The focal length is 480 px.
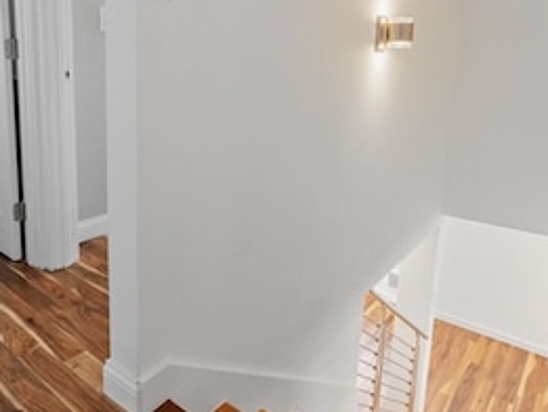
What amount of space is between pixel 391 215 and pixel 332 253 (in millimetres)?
878

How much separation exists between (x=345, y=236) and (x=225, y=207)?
3.81 ft

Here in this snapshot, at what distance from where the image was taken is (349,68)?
223 cm

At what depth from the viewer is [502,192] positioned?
4.07m

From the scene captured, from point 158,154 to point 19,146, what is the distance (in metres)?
1.24

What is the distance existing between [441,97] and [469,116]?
1.37 feet

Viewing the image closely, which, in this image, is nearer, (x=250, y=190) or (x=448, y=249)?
(x=250, y=190)

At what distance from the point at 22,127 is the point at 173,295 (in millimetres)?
1238

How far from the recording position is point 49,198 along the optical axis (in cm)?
212

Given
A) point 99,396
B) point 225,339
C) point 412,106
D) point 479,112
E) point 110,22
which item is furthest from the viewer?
point 479,112

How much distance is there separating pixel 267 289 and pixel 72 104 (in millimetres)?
1220

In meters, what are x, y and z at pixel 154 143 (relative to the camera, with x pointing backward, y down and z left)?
(-1.25, -0.17, 0.34)

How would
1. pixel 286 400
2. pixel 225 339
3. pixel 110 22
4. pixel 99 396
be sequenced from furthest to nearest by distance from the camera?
1. pixel 286 400
2. pixel 225 339
3. pixel 99 396
4. pixel 110 22

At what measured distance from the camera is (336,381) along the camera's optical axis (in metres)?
3.02

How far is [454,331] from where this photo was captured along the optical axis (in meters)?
6.37

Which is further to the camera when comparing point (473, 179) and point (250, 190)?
point (473, 179)

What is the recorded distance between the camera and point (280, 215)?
6.43ft

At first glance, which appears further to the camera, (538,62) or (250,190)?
(538,62)

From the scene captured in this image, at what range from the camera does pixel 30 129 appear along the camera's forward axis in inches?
79.5

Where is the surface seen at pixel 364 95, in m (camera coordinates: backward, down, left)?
(-2.45, -0.56, -0.40)

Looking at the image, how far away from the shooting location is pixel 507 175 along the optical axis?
13.2 feet

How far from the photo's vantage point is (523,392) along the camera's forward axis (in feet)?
18.6

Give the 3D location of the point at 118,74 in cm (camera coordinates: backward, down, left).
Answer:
(-117, -35, 41)
